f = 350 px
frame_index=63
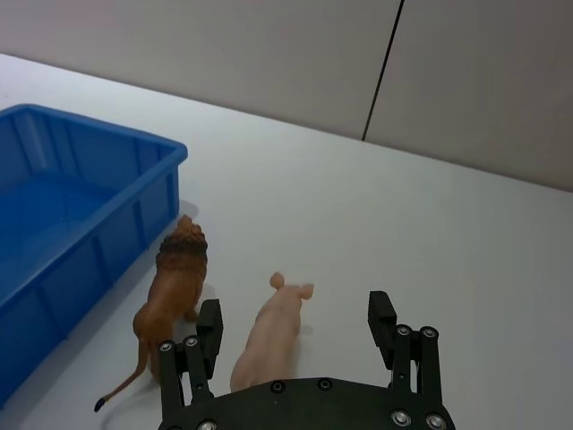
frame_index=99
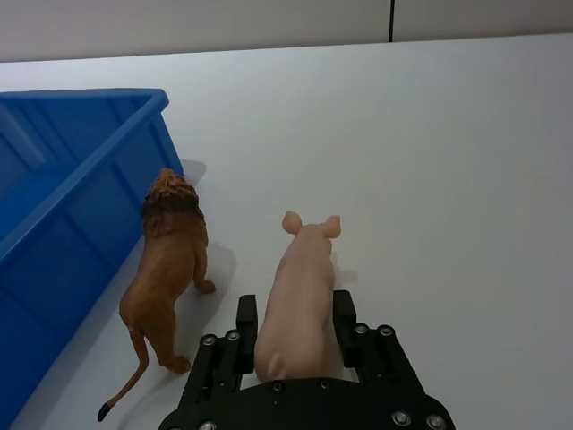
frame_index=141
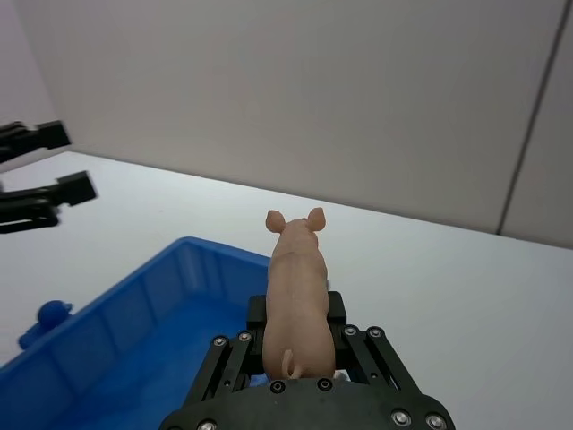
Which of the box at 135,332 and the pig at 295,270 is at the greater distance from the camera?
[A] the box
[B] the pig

[A] the box

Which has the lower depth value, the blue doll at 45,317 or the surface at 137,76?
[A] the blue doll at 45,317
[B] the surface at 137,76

[A] the blue doll at 45,317

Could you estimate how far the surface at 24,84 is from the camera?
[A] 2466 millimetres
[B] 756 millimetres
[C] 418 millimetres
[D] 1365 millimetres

[B] 756 millimetres

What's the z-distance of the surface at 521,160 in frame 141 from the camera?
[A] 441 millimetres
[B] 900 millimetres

[A] 441 millimetres

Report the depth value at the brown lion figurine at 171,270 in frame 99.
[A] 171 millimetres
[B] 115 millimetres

[A] 171 millimetres

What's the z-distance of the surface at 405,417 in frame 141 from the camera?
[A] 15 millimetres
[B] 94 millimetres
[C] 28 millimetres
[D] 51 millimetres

[B] 94 millimetres

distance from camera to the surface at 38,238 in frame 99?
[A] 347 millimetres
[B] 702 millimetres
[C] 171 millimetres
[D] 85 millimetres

[C] 171 millimetres

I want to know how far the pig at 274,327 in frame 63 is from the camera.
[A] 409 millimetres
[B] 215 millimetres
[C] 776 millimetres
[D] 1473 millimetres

[B] 215 millimetres

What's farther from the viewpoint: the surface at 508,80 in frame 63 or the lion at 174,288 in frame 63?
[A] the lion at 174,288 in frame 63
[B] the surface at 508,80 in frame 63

[B] the surface at 508,80 in frame 63

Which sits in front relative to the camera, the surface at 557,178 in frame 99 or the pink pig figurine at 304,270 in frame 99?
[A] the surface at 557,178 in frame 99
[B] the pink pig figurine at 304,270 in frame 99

[B] the pink pig figurine at 304,270 in frame 99

